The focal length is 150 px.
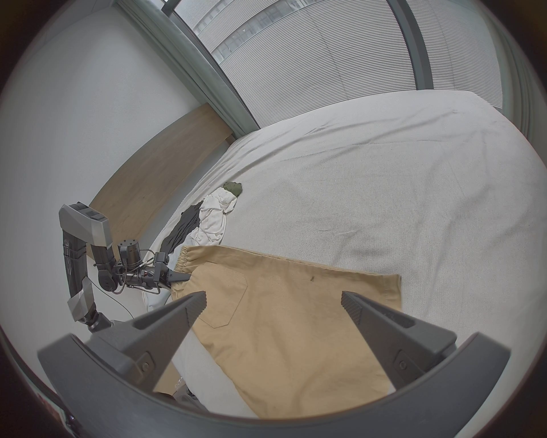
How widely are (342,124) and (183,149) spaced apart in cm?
107.6

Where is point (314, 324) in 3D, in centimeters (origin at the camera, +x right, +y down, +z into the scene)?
(5.6, 14.2, 17.2)

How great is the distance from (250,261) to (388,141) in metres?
0.492

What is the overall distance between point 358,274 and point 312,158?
39.5cm

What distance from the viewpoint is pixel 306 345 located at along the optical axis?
15.9 centimetres

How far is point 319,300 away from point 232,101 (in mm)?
1433

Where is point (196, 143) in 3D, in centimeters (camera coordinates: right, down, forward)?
(-61.9, -61.2, 103.5)

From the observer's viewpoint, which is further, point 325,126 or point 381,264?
point 325,126

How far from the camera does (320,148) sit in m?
0.475

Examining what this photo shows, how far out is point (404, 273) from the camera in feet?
0.529

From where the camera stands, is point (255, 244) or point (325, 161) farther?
point (325, 161)

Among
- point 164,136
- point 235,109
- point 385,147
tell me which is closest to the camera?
point 385,147

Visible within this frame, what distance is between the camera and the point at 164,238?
2.272 ft

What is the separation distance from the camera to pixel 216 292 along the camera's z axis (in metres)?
0.286

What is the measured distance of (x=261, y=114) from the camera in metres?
1.123

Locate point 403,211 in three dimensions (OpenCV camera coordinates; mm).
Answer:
(237, -15, 214)

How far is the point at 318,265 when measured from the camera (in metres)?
0.236

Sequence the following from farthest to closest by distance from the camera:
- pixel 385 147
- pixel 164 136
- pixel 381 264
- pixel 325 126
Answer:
pixel 164 136 > pixel 325 126 > pixel 385 147 > pixel 381 264

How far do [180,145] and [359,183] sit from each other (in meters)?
1.201

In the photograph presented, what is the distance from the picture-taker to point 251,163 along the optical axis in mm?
667

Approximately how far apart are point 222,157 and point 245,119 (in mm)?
416

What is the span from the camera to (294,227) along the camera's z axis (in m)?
0.331
